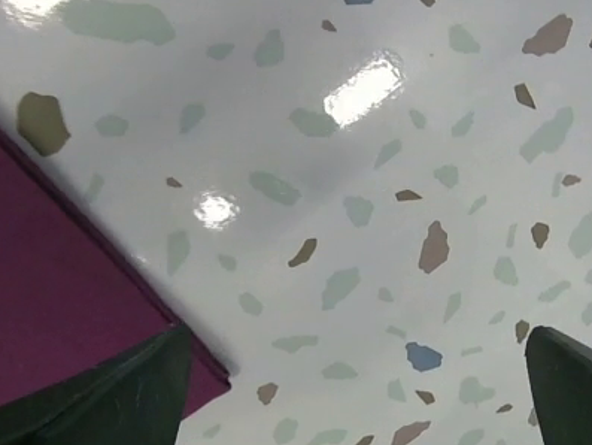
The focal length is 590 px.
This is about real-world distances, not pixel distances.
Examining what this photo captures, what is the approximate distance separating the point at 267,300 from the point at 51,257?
0.077 m

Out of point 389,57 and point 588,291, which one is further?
point 588,291

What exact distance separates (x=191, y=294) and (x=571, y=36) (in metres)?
0.171

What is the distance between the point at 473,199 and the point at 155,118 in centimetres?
12.2

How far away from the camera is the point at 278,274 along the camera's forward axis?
0.226m

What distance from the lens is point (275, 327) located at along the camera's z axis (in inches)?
9.23

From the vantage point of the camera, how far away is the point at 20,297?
0.207 meters

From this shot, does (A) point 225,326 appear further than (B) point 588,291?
No

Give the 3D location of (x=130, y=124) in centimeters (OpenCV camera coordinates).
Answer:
(-5.2, -3.1, 19.6)

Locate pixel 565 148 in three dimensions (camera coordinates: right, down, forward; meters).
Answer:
(0.109, -0.030, 0.230)

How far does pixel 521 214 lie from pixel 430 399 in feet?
0.316

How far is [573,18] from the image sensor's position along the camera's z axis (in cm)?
21.1

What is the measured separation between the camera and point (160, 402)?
0.425 ft

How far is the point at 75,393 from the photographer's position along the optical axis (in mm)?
101

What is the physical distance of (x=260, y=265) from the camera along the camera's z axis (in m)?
0.223

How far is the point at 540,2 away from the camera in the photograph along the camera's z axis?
0.206m

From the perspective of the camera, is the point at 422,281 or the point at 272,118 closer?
the point at 272,118

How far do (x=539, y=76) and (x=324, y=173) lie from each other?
0.089m

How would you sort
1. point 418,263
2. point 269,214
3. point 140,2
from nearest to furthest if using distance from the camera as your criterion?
point 140,2, point 269,214, point 418,263

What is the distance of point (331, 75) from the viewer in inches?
7.96

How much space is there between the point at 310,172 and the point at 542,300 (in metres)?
0.127

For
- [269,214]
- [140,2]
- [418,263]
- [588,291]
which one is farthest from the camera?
[588,291]

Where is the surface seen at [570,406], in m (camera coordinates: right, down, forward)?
(0.056, 0.037, 0.111)
